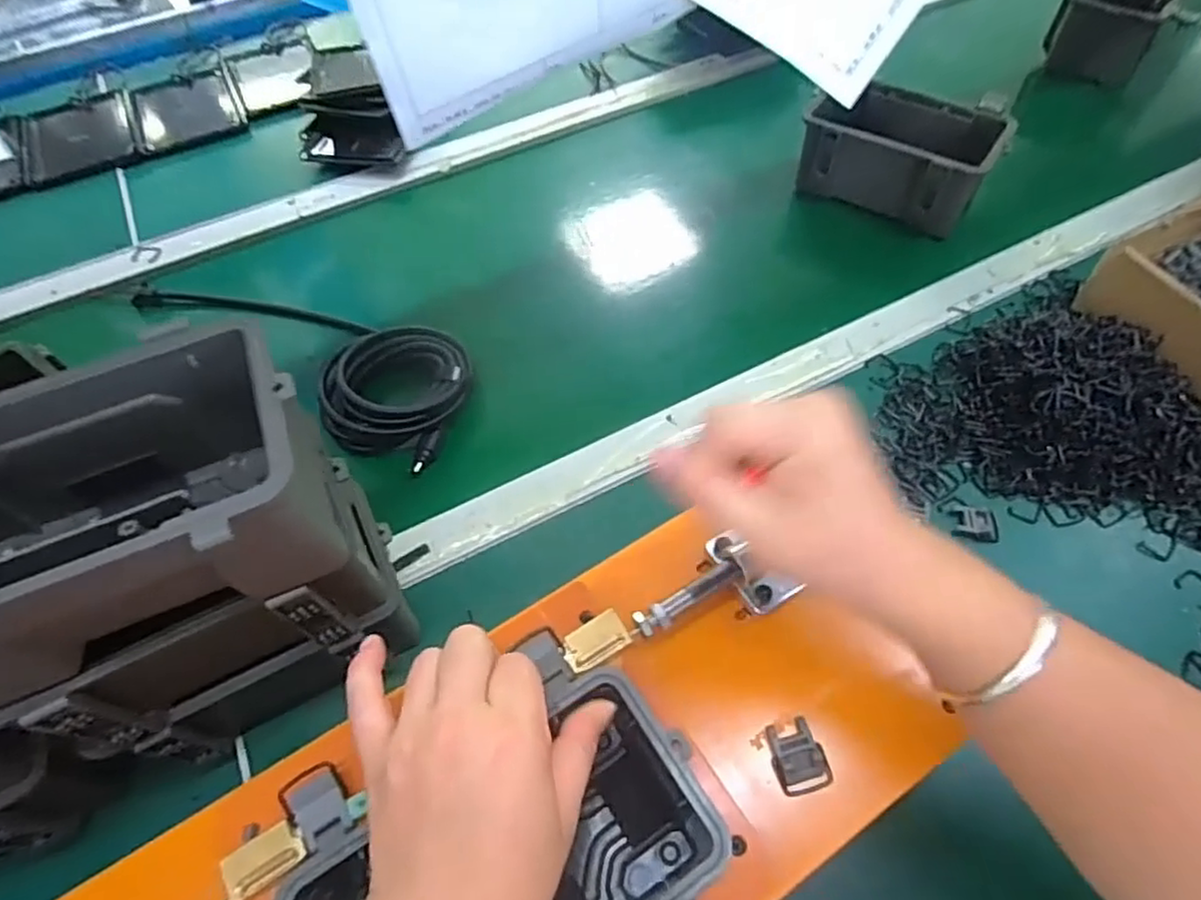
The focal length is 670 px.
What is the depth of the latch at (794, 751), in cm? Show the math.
Endpoints: (793, 718), (819, 789)
Real span ≈ 3.7 cm
Span in pixels = √((819 - 793)² + (789 - 718)²) = 76 px
Distance from the camera = focal length · real span / span in pixels = 670 · 3.7 / 76 = 32.6 cm
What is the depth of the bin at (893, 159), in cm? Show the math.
Endpoints: (804, 116), (986, 176)
Real span ≈ 18.8 cm
Span in pixels = √((986 - 804)² + (176 - 116)²) = 192 px
Distance from the camera = focal length · real span / span in pixels = 670 · 18.8 / 192 = 65.6 cm
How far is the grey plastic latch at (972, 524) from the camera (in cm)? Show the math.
Endpoints: (953, 514), (996, 522)
Real span ≈ 3.2 cm
Span in pixels = √((996 - 953)² + (522 - 514)²) = 44 px
Distance from the camera = focal length · real span / span in pixels = 670 · 3.2 / 44 = 48.7 cm
